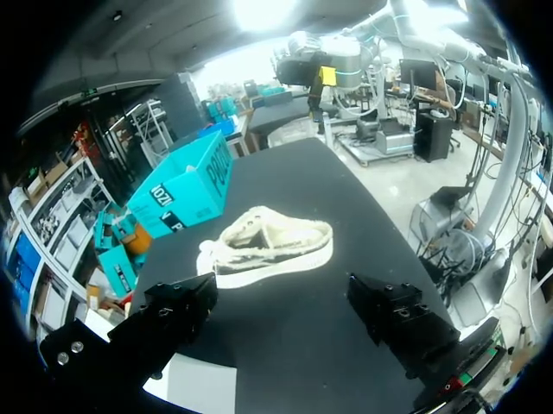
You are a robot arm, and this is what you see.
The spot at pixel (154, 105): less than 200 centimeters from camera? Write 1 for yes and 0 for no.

0

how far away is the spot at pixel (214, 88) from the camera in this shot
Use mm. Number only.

4029

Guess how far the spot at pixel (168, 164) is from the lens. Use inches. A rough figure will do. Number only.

27

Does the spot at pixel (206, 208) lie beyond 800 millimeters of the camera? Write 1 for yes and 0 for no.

0

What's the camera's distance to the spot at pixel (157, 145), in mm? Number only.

3553

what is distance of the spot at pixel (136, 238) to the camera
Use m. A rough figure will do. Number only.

1.20

